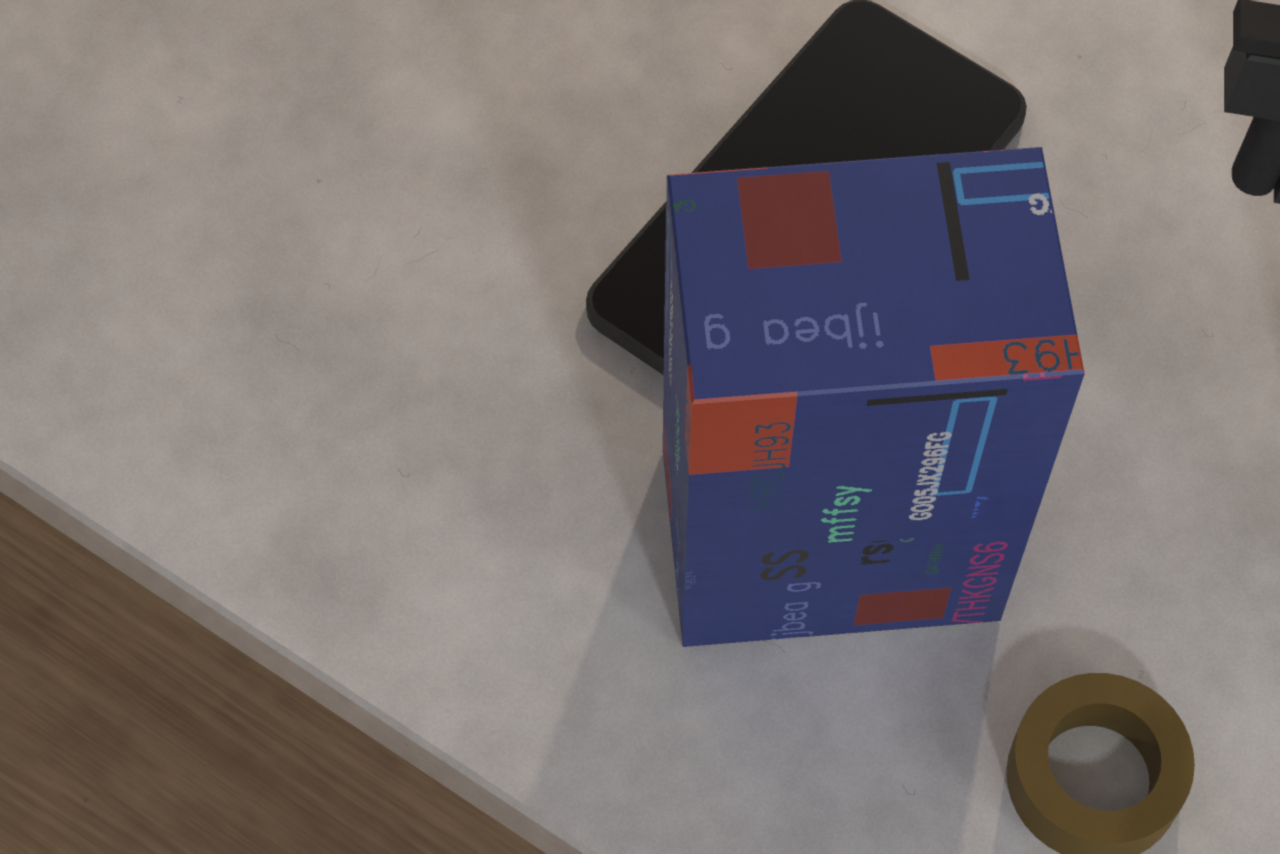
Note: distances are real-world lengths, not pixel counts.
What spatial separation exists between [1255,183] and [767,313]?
0.159 m

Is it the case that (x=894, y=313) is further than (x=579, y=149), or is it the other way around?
(x=579, y=149)

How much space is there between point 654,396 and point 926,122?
131 millimetres

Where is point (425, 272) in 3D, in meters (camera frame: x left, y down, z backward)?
(0.069, -0.049, -0.797)

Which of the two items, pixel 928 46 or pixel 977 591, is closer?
pixel 977 591

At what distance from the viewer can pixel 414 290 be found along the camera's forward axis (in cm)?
79.4

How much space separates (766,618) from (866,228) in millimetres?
151

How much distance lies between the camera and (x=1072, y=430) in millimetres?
772

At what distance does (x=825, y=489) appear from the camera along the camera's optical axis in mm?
647

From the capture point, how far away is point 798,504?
65.4 centimetres

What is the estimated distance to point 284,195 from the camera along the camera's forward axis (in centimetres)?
81.0

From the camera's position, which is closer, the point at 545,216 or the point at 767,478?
the point at 767,478

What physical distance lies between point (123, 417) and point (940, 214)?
286mm

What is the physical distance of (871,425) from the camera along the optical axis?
24.25 inches

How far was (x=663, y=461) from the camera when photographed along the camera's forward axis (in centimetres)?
76.7

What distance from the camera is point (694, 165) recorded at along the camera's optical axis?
815 mm

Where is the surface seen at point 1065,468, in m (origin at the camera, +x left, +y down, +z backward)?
(-0.131, 0.013, -0.766)

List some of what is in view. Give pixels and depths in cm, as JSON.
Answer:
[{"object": "box", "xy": [860, 390], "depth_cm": 59.9}]
